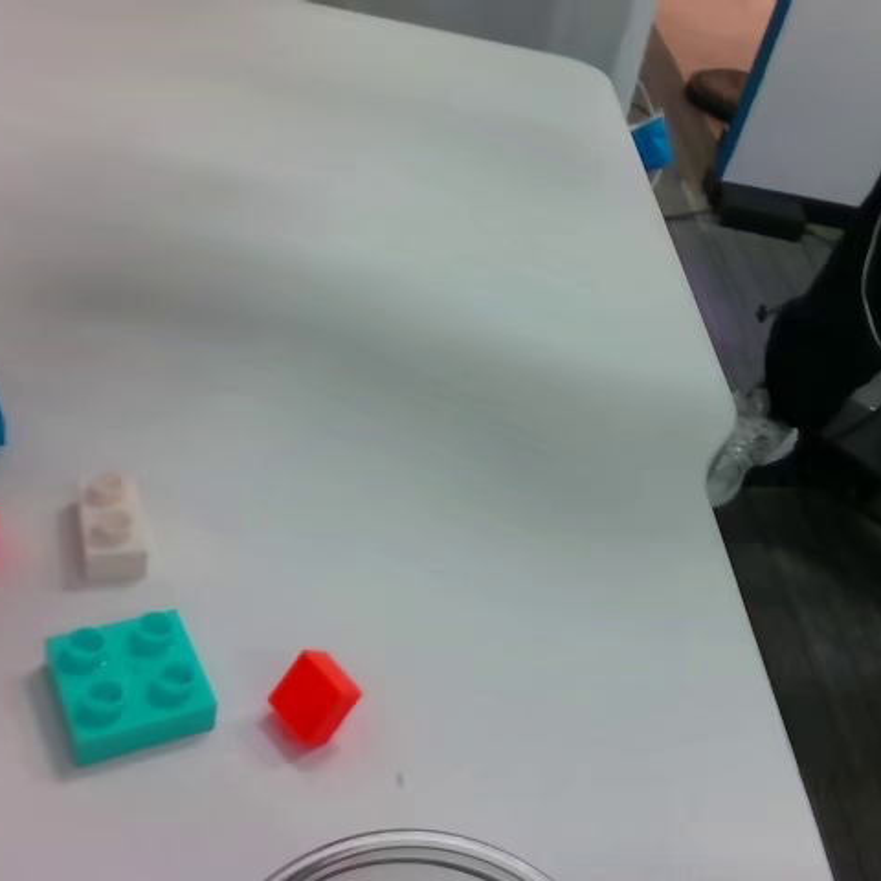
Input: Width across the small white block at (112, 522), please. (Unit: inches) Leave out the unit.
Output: 0.6
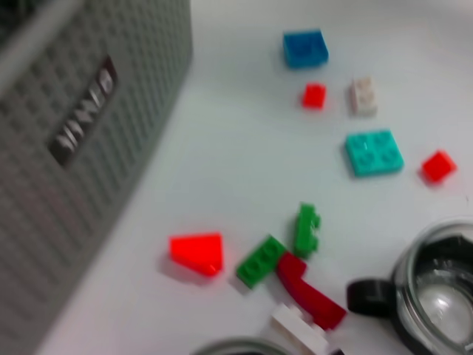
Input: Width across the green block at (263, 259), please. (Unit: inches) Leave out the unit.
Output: 0.6
